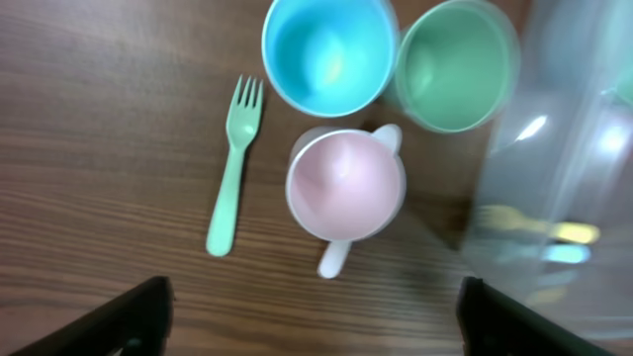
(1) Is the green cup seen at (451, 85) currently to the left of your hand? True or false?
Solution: false
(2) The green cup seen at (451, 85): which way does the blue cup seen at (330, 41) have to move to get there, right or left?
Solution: right
